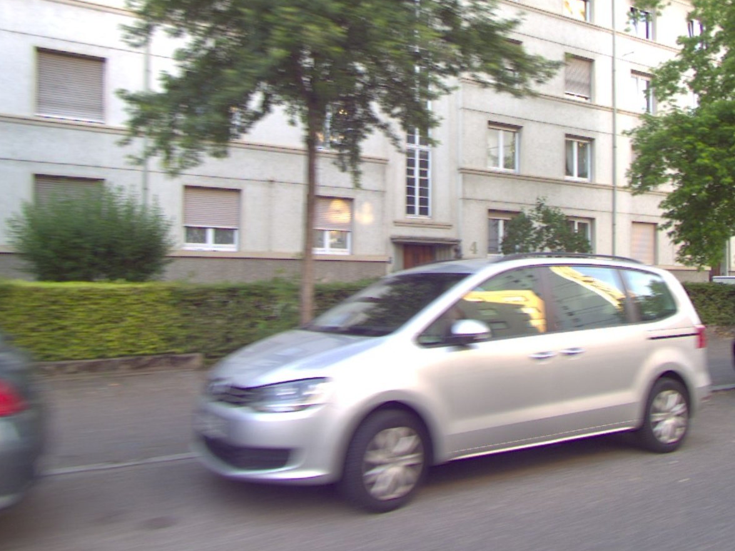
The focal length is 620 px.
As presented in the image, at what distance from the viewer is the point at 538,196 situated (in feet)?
74.1

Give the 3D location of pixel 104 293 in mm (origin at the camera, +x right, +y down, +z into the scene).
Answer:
(-3827, 239, 8964)

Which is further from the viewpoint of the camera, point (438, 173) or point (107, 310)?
point (438, 173)

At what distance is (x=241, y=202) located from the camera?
683 inches

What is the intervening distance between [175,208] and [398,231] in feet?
23.1

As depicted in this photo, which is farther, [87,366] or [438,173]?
[438,173]

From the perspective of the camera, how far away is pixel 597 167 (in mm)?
24122

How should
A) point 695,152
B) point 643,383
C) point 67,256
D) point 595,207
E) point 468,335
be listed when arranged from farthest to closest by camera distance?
point 595,207, point 695,152, point 67,256, point 643,383, point 468,335

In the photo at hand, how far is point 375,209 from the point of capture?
19366 millimetres

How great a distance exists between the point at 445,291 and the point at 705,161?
13225mm

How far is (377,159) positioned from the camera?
19.4 meters

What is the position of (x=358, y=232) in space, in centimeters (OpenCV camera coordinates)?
(-26, -130, 1912)

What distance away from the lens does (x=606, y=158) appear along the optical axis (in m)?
24.3

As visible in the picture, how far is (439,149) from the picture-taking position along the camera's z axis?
20.8 meters

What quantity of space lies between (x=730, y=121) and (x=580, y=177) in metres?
8.68

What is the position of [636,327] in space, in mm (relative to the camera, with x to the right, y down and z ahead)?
(2368, 437, 5424)

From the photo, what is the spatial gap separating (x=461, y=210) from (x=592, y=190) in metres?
6.42

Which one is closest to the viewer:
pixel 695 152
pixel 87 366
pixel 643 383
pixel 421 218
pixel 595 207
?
pixel 643 383

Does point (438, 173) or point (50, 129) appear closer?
point (50, 129)

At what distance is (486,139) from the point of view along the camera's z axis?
22.3 meters

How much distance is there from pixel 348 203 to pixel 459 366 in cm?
1515

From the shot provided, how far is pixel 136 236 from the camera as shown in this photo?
11.6m

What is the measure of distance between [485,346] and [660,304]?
7.77 ft
